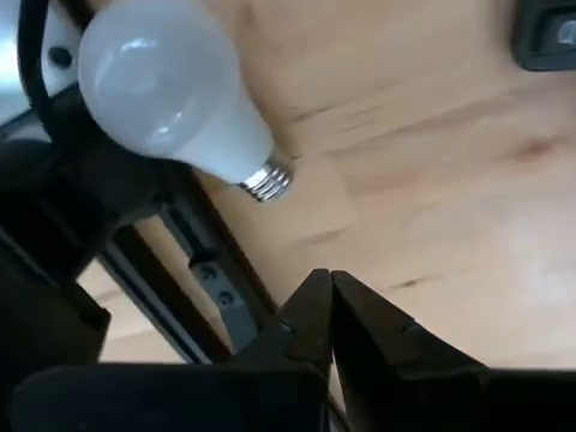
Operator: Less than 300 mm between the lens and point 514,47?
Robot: yep
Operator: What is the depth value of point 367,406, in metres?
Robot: 0.068 m
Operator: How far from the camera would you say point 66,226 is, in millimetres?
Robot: 127 mm
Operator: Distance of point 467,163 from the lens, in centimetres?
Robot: 17.3 cm
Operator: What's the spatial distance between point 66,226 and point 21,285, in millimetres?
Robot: 41 mm
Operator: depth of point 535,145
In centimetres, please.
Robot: 16.3 cm
